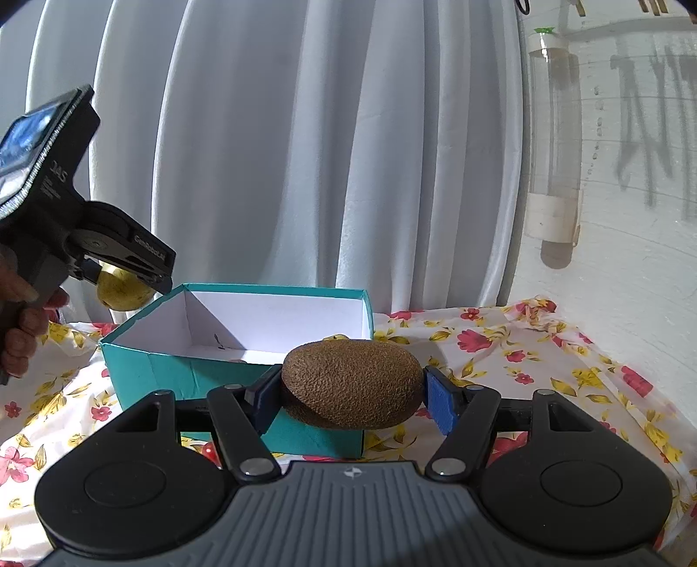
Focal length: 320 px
Q: I want to know how far pixel (552, 154) is from the camera. Answer in centimetres.
A: 47.2 centimetres
Q: Which is nearer to the camera, would you say: pixel (618, 386) or pixel (557, 354)?
A: Pixel (618, 386)
Q: Taking depth into account, what's the distance between pixel (371, 130) and pixel (568, 73), in centimetres?
A: 40.4 centimetres
Q: Please tell me the depth of pixel (147, 419) as seen from the camera. Answer in centimetres.
A: 7.2 centimetres
Q: Find the distance between pixel (557, 354) and pixel (181, 210). Answer in centimetres.
A: 68.6 centimetres
Q: What's the depth to pixel (181, 210), in centimetres?
A: 47.0 centimetres
